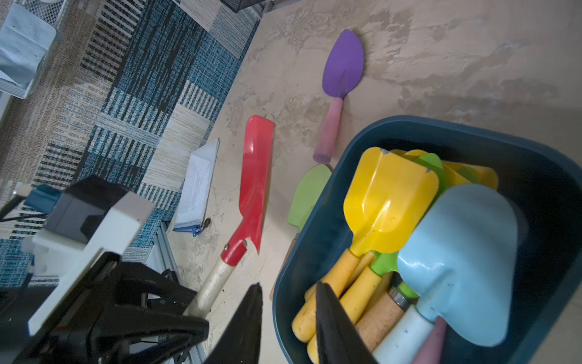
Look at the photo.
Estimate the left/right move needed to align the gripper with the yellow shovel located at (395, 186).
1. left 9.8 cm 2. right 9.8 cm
2
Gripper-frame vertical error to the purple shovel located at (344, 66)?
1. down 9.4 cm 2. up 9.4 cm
2
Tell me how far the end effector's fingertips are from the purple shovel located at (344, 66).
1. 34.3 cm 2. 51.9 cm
1
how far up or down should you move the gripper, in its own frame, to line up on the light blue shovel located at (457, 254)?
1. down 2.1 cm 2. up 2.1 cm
1
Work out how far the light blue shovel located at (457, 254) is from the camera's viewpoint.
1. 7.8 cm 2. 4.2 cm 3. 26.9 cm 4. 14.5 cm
4
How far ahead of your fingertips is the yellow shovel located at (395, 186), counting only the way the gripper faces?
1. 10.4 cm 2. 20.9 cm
1
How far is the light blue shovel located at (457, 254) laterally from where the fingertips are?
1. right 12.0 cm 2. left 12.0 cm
1
